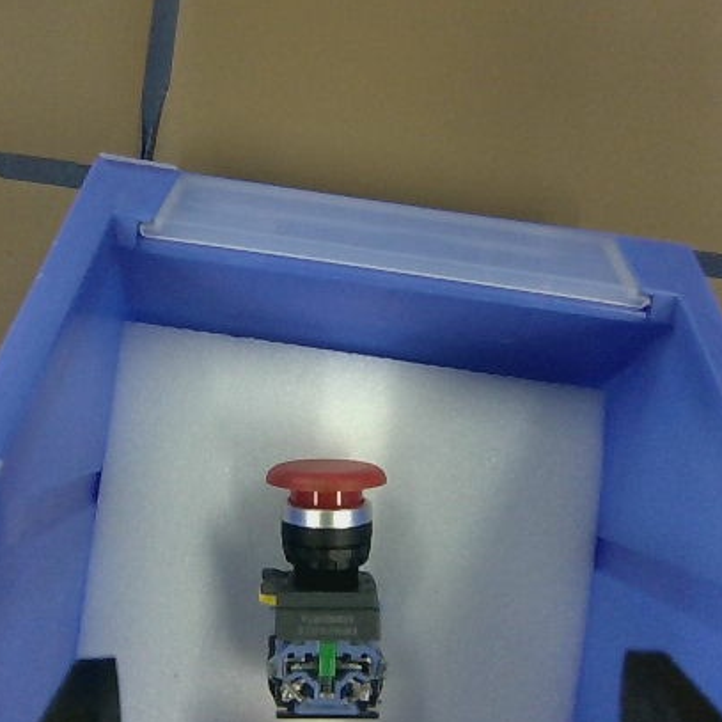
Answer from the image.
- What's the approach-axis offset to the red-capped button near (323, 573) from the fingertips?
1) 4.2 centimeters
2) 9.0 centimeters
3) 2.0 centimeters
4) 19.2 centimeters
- 2
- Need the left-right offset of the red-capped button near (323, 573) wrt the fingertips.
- 0.6 centimeters left
